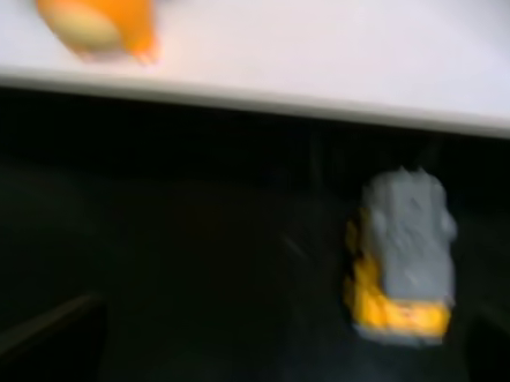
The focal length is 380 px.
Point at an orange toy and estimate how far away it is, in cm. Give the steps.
Pixel: (95, 24)
Edge pixels: (52, 31), (152, 31)
Size in the image = 152 - 52 = 100 px
Physical size ≈ 5.3 cm
Distance = focal length · physical size / size in the image = 380 · 5.3 / 100 = 20.1 cm
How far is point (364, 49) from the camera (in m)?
0.233
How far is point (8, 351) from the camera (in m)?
0.069
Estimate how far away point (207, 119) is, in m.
0.328
